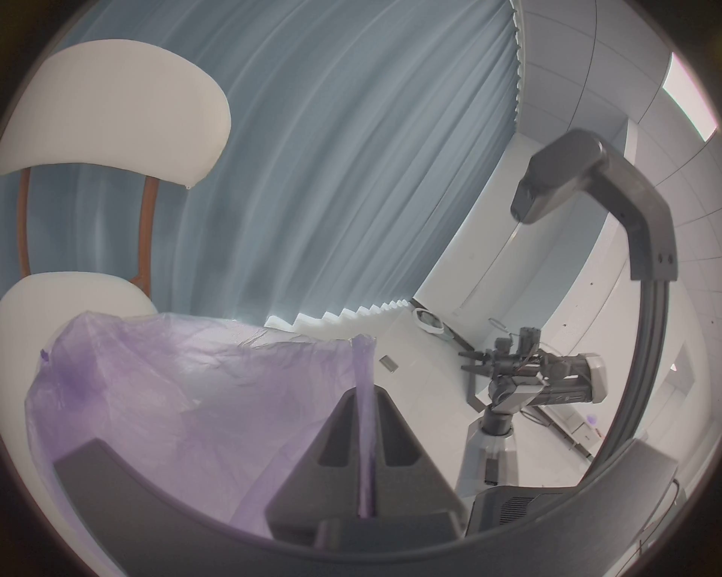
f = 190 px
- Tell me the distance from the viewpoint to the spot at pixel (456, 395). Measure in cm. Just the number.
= 123
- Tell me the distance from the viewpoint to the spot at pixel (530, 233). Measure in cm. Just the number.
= 168
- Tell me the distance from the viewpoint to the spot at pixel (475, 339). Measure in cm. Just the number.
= 209
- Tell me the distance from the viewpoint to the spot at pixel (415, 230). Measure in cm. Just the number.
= 133
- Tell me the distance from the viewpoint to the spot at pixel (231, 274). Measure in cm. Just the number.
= 54
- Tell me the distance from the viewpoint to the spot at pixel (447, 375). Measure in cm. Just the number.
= 141
